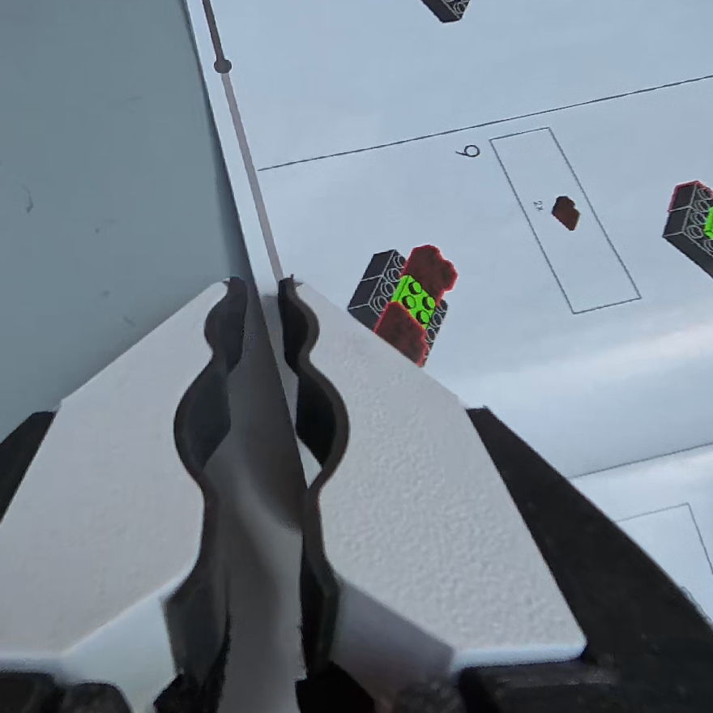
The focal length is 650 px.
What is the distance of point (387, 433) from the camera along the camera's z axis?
9.3cm

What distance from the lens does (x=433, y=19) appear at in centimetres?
19.0

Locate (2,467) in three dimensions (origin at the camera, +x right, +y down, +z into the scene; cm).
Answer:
(-4.7, 1.5, 8.1)

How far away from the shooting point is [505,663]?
0.067m

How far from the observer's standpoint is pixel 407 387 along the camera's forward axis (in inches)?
4.03

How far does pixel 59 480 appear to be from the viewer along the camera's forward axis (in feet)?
0.261

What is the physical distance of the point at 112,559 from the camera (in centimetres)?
7.1

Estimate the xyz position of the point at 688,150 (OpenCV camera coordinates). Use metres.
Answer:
(0.087, -0.056, 0.188)

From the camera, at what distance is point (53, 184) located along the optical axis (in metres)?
0.166

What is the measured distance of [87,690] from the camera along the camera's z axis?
5.8 cm

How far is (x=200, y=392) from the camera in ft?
0.324
